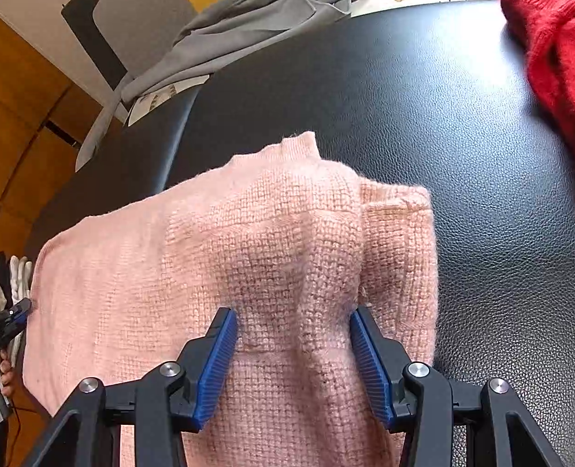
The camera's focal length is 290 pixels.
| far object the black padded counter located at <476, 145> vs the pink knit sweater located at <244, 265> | the black padded counter |
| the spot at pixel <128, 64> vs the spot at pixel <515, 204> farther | the spot at pixel <128, 64> |
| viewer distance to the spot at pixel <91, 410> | 54 mm |
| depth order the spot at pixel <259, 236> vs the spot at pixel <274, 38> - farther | the spot at pixel <274, 38> |
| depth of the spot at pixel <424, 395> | 64 mm |
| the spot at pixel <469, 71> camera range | 187 mm |
